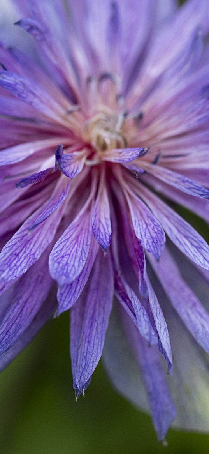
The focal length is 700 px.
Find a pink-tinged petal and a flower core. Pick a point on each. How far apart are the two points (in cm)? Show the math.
Pink-tinged petal: pixel (90, 321), depth ~ 8.4 cm
Flower core: pixel (105, 131), depth ~ 9.6 cm
Gap across the image ~ 2.4 cm
Depth gap = 9.6 - 8.4 = 1.2 cm
Straight-line distance = sqrt(gap across the image**2 + depth gap**2) = sqrt(2.4**2 + 1.2**2) = 2.7 cm
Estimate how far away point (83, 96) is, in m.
0.100
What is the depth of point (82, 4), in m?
0.105
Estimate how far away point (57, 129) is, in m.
0.096
